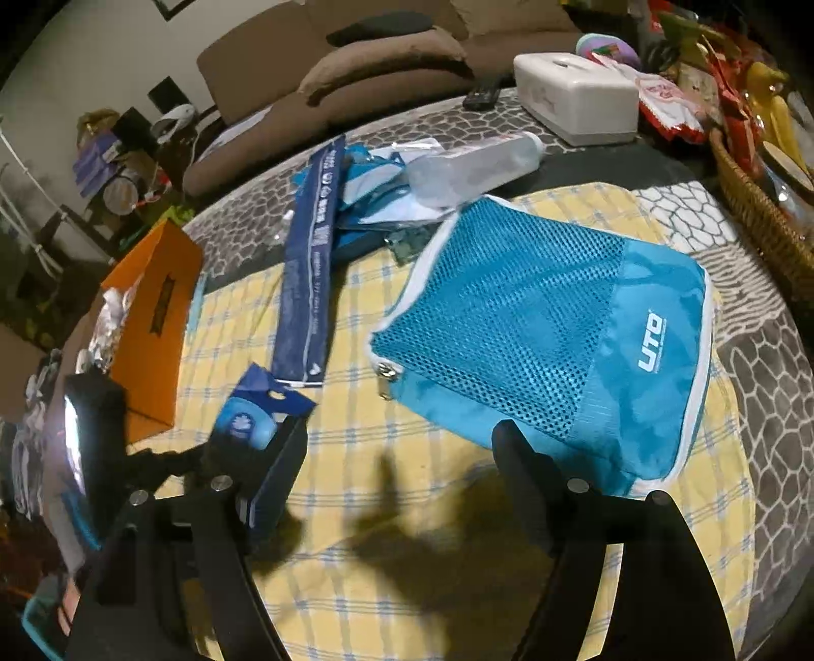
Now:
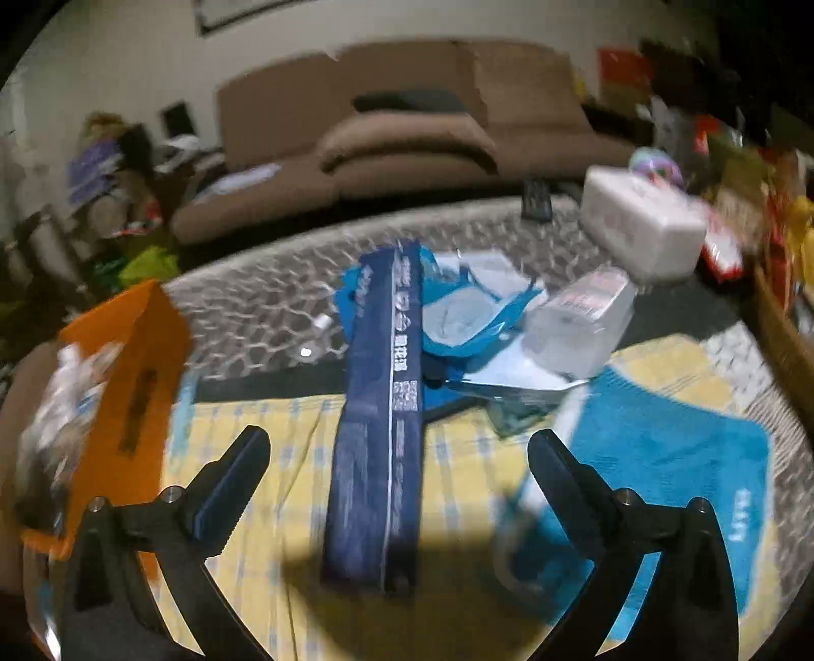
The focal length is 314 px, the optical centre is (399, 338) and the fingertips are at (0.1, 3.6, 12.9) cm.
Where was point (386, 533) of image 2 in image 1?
[308, 333]
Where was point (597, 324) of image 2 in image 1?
[450, 161]
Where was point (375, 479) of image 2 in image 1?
[302, 295]
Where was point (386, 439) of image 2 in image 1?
[307, 265]
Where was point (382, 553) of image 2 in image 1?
[305, 347]
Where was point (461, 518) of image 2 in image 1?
[360, 324]
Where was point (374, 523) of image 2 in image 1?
[301, 327]
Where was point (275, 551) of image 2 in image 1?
[244, 369]
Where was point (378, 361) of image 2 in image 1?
[307, 220]
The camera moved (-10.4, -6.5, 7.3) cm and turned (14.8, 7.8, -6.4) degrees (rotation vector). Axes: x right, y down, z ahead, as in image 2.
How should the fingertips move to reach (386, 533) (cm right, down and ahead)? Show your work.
Match in image 1: (308, 333)
Lens distortion: large, but it has little effect on this depth
Corrected for the turn = (308, 333) rotated by (-14.8, -7.8, 6.4) degrees = (253, 404)
Disparity in x = 253 - 386 = -133 px
Pixels from centre = 253 - 399 = -146 px
Depth = (focal length * move right - pixels from centre * move ahead) / disparity = (314 * (-10.4) - (-146) * 7.3) / (-133) = (-3265.6 - (-1065.8)) / (-133) = -2199.8 / (-133) = 16.5 cm
Right of the camera ≈ -0.8 cm
Down from the camera ≈ 11.9 cm
From the fingertips = (right, down, depth) - fingertips = (-0.8, 11.9, 16.5) - (0.1, 3.6, 12.9) = (-0.9, 8.3, 3.6) cm
Between the fingers? no
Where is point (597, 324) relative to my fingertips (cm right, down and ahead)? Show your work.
Match in image 1: (450, 161)
Lens distortion: too large to triangulate
Estimated depth ≈ 17.0 cm
Right of the camera ≈ 12.5 cm
Down from the camera ≈ -0.9 cm
From the fingertips = (right, down, depth) - fingertips = (12.5, -0.9, 17.0) - (0.1, 3.6, 12.9) = (12.4, -4.5, 4.1) cm
Between the fingers? no
